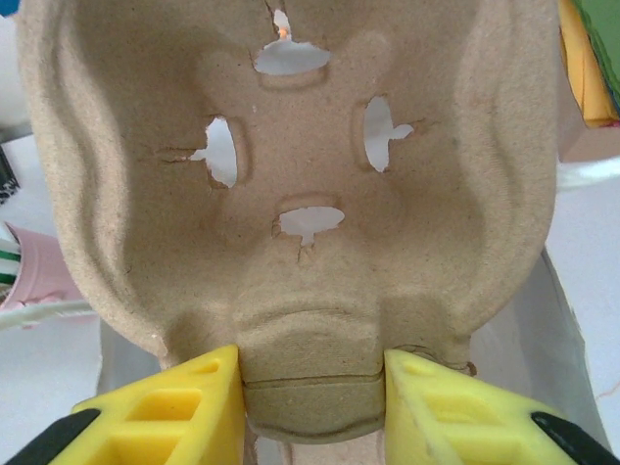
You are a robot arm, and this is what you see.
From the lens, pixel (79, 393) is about 42.6 centimeters away.
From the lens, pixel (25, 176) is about 54.1 centimeters away.
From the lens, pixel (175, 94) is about 9.8 centimeters away.
